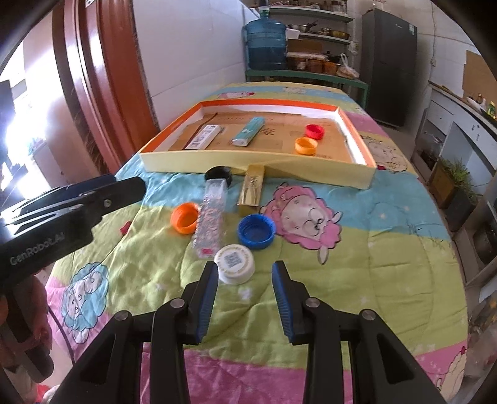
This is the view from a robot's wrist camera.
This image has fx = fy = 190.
how wide would u say the blue cap at x=256, y=229 is
Answer in mm. Answer in JSON.
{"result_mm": 31}
The cartoon-print quilt at x=375, y=249 is how far from the camera? Answer in mm. Answer in JSON.
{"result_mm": 145}
